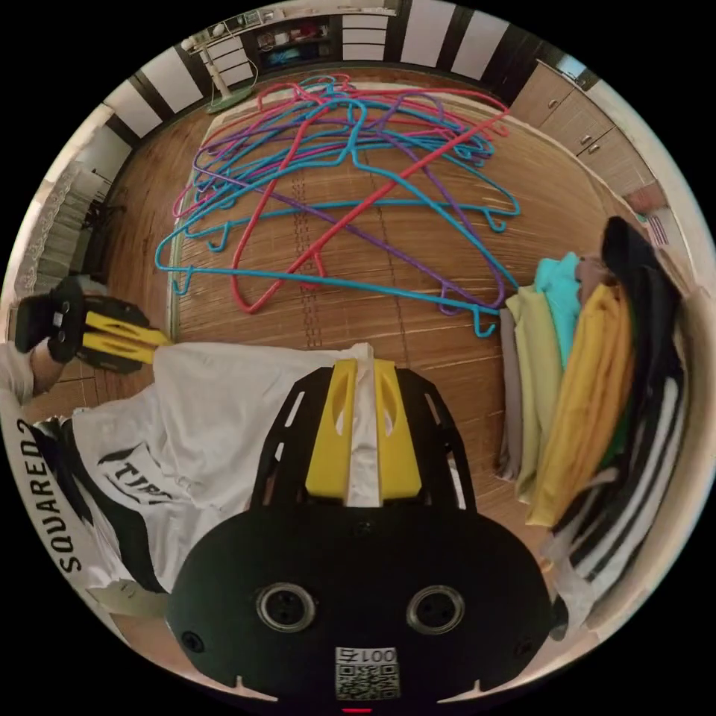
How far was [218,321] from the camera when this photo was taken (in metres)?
0.21

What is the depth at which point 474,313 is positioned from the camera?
0.679ft

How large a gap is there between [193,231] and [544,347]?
1.420 ft

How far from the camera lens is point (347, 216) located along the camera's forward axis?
6.95 inches

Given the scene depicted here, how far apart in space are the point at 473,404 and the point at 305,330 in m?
0.21

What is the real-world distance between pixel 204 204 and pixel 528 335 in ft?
1.36

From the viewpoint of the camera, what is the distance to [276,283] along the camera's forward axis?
19.8cm

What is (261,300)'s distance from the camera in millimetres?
201

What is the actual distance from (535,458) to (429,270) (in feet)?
0.80

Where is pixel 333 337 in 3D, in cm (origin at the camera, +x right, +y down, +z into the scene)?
(-2.5, -2.7, 21.3)

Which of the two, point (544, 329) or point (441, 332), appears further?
point (441, 332)

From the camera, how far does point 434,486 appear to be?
2.28 inches

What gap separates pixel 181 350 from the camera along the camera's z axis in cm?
19.0

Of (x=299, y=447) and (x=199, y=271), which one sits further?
(x=199, y=271)

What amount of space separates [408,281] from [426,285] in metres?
0.02

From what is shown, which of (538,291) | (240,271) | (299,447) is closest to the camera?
(299,447)

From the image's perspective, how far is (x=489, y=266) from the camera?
200mm

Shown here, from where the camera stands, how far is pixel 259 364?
0.19 m

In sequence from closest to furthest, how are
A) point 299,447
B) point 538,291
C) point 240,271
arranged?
point 299,447, point 538,291, point 240,271

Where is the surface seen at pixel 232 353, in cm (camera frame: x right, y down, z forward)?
(-13.1, -1.1, 19.4)

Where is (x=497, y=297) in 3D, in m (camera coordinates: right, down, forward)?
(0.170, -0.081, 0.214)

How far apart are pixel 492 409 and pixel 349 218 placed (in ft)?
0.89
